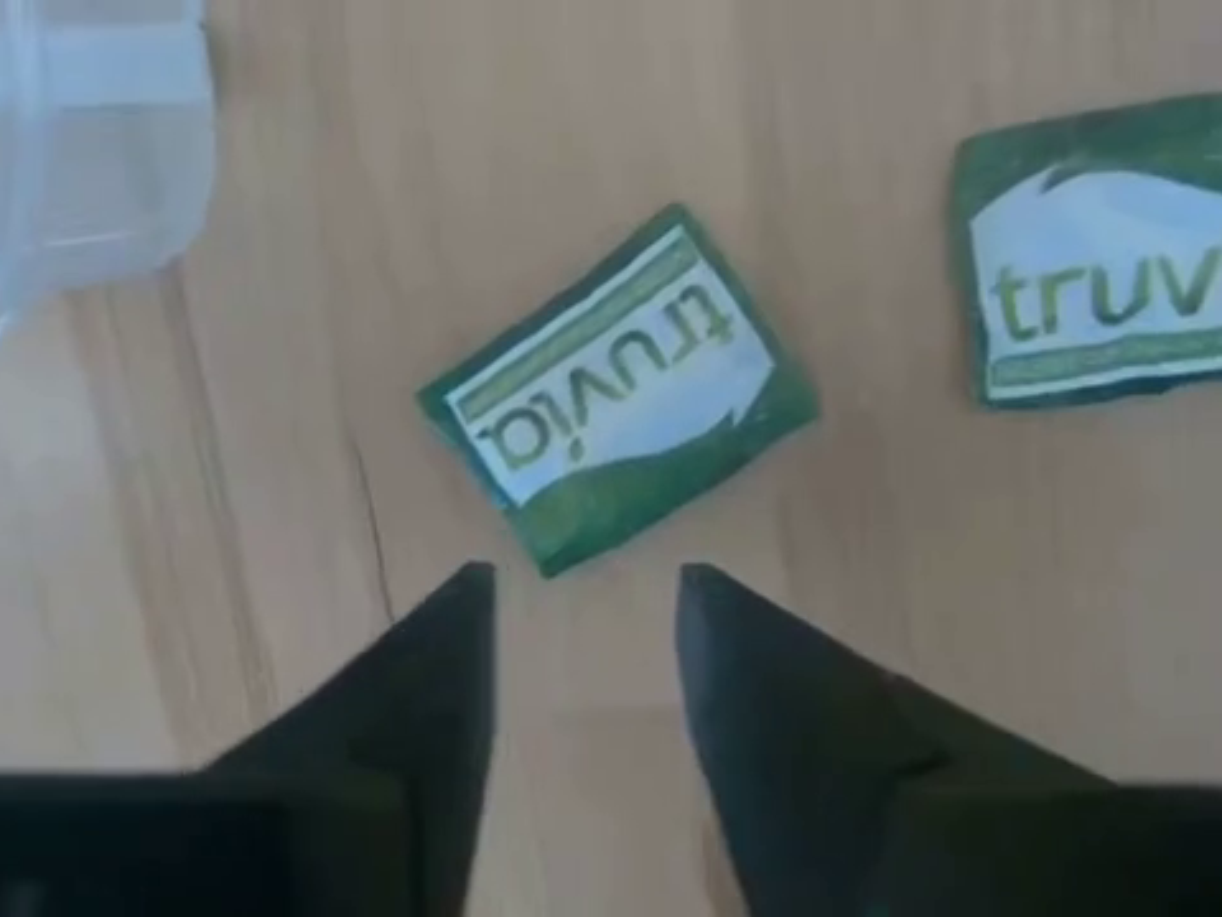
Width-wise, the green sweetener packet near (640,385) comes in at five centimetres.
